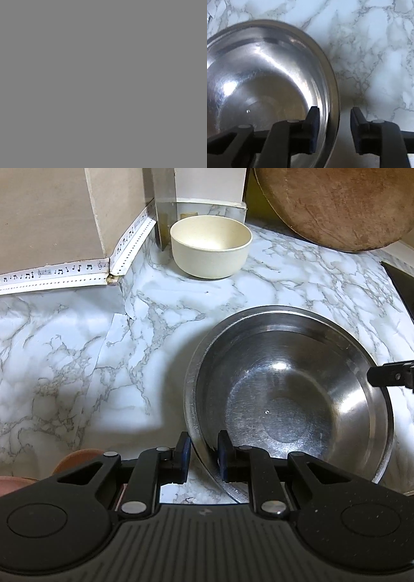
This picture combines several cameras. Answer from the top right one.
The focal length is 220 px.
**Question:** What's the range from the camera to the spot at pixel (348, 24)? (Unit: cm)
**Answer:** The camera is 25.8 centimeters from the spot at pixel (348, 24).

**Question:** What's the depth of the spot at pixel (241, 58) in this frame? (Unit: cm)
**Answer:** 20.7 centimeters from the camera.

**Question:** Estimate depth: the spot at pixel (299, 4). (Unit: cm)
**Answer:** Roughly 29.1 centimeters from the viewpoint.

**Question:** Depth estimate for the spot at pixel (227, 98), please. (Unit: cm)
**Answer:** It's about 21.2 centimeters away.

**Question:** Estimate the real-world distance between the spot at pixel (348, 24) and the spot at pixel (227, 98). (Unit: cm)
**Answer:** Just about 16.1 centimeters.

